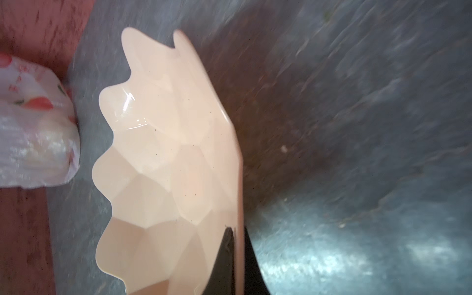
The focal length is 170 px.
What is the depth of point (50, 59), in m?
0.455
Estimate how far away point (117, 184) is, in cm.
21.4
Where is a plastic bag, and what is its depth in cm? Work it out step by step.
Location: (40, 144)
Edges: (39, 65), (39, 186)
Size in the image = 186 - 65 = 121 px
Real size ≈ 27.6 cm
Distance = focal length · real size / size in the image = 170 · 27.6 / 121 = 38.8 cm
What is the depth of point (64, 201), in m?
0.482
